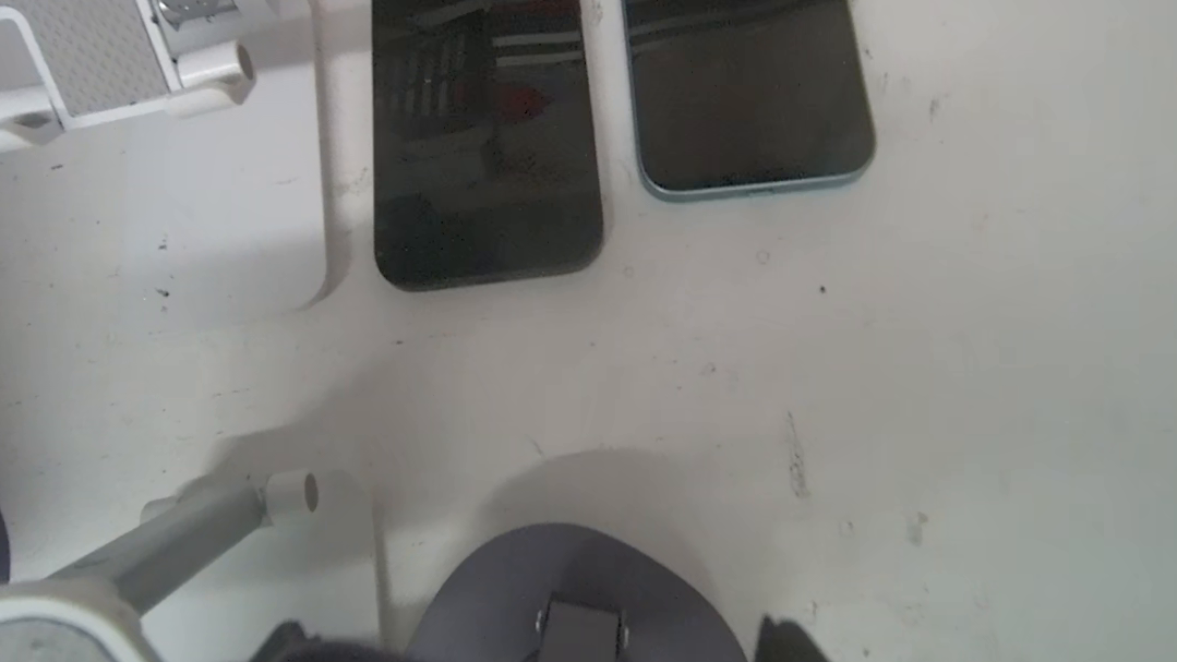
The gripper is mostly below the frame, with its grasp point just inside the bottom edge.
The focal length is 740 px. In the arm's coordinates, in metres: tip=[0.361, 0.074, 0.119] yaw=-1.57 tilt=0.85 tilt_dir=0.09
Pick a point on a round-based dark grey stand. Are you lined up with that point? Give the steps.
Round-based dark grey stand: at (527, 616)
Going straight down, the gripper lands at: (533, 659)
Offset right in the image ≈ -0.010 m
Offset up in the image ≈ -0.001 m
Image right, in the arm's axes = (cos(yaw), sin(yaw)) = (cos(-1.57), sin(-1.57)) = (0.001, -1.000)
Image up, in the arm's axes = (-sin(yaw), cos(yaw)) = (1.000, 0.001)
Move = offset right · image right + offset up · image up = -0.010 · (0.001, -1.000) + (-0.001) · (1.000, 0.001) = (-0.001, 0.010) m
New position = tip + move = (0.361, 0.074) + (-0.001, 0.010) = (0.360, 0.084) m
Length of the move = √((-0.001)² + 0.010²) = 0.010 m
Lined up (within 0.02 m)? 0.010 < 0.02, so yes
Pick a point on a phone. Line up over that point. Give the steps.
Phone: at (483, 121)
Going straight down, the gripper lands at: (533, 659)
Offset right in the image ≈ -0.026 m
Offset up in the image ≈ 0.133 m
Image right, in the arm's axes = (cos(yaw), sin(yaw)) = (cos(-1.57), sin(-1.57)) = (0.001, -1.000)
Image up, in the arm's axes = (-sin(yaw), cos(yaw)) = (1.000, 0.001)
Move = offset right · image right + offset up · image up = -0.026 · (0.001, -1.000) + 0.133 · (1.000, 0.001) = (0.133, 0.026) m
New position = tip + move = (0.361, 0.074) + (0.133, 0.026) = (0.494, 0.100) m
Length of the move = √(0.133² + 0.026²) = 0.136 m
Lined up before the move (within 0.02 m)? 0.136 ≥ 0.02, so no
